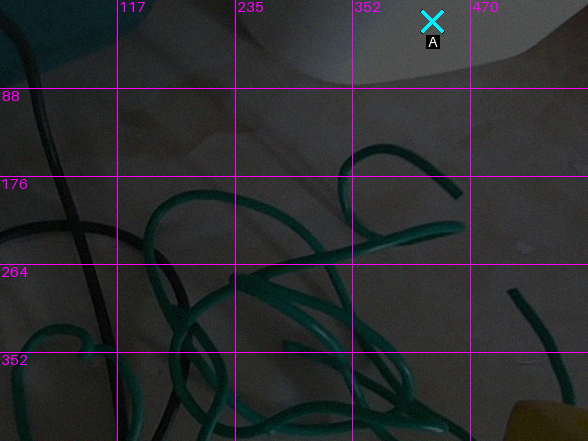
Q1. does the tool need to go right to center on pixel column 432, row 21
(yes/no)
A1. Yes.

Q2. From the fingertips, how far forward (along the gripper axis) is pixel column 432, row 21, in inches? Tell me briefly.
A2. About 4.4 in.

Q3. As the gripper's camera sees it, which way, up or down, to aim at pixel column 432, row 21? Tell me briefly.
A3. Up in the wrist-cam view.

